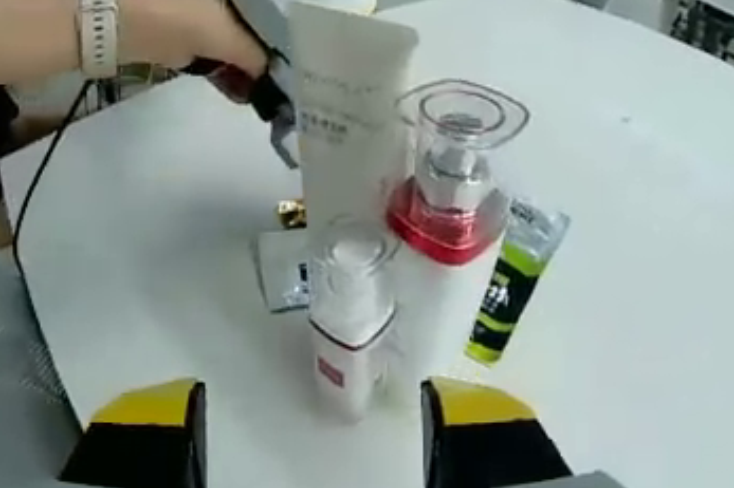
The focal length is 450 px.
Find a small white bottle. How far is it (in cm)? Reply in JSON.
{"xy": [350, 286], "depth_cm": 15.0}
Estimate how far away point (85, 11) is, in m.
0.22
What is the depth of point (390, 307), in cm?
16.6
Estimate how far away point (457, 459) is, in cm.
6.9
